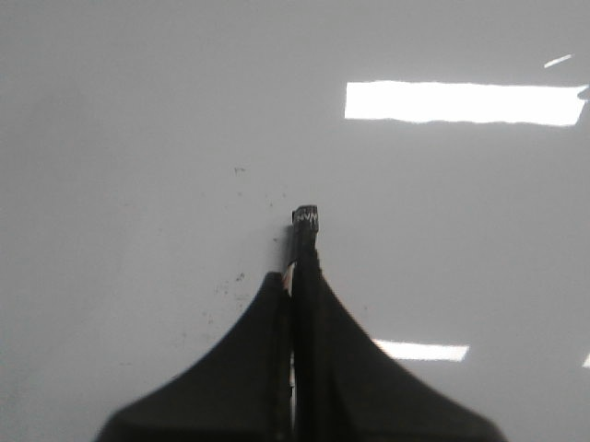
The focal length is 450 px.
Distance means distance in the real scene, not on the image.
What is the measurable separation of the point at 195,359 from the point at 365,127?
0.241 m

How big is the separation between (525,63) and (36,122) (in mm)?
450

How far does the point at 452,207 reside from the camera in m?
0.387

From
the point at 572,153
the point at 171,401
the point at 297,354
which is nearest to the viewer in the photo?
the point at 171,401

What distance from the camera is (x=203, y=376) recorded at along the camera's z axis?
0.234 ft

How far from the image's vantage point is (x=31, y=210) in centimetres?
37.1

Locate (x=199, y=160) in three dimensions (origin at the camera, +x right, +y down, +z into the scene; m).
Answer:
(-0.084, -0.035, 0.393)

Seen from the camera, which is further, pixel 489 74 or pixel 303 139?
pixel 489 74

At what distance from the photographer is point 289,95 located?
1.366 feet

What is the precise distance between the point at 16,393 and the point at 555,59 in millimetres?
537

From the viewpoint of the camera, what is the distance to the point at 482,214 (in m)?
0.386

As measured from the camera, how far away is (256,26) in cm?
43.8

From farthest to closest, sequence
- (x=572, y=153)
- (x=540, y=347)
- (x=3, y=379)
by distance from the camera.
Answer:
1. (x=572, y=153)
2. (x=540, y=347)
3. (x=3, y=379)

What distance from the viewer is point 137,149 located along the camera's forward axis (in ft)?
1.290

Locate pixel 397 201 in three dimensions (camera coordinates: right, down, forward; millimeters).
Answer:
(87, 1, 387)

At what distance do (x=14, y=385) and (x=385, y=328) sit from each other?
10.86 inches

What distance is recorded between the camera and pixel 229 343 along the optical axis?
8.4 centimetres

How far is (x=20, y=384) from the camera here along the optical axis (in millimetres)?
328

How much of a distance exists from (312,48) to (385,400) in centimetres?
40.7

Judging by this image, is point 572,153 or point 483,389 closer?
point 483,389

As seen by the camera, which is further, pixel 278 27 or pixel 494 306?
pixel 278 27

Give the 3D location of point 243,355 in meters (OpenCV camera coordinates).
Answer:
(-0.009, 0.027, 0.079)

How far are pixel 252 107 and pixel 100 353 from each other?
0.236 meters
